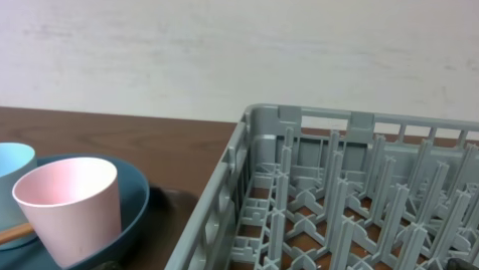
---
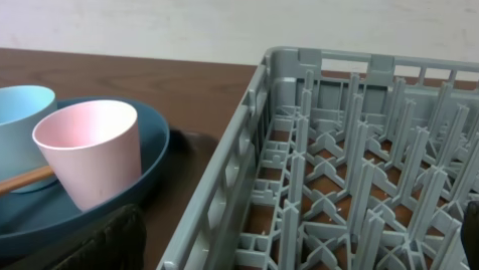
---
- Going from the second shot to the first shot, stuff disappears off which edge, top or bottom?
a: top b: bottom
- b: bottom
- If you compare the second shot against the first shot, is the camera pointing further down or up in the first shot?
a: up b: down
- a: up
